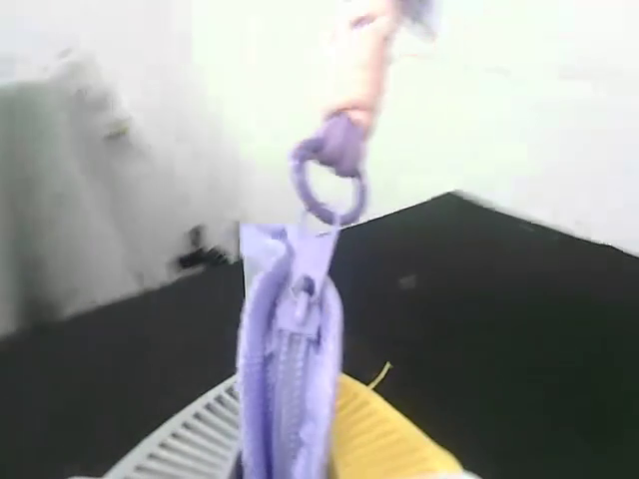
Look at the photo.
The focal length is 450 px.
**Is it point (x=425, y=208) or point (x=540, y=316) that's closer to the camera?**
point (x=540, y=316)

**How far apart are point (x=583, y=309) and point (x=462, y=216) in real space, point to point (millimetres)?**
approximately 252 mm

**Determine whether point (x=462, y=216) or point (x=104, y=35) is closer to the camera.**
point (x=462, y=216)

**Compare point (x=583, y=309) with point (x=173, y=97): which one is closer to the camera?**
point (x=583, y=309)

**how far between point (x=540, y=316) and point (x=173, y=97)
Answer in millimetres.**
approximately 1592 mm

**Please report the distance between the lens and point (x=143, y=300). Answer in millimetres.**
approximately 523 mm

